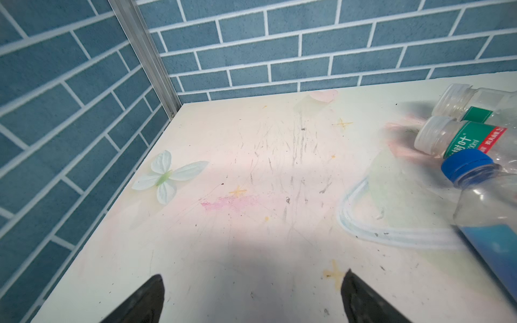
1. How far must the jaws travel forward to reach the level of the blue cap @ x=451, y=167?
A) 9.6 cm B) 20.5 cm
A)
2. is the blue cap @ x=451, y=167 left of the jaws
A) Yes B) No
B)
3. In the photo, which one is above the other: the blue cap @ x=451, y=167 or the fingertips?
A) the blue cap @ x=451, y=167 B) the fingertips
A)
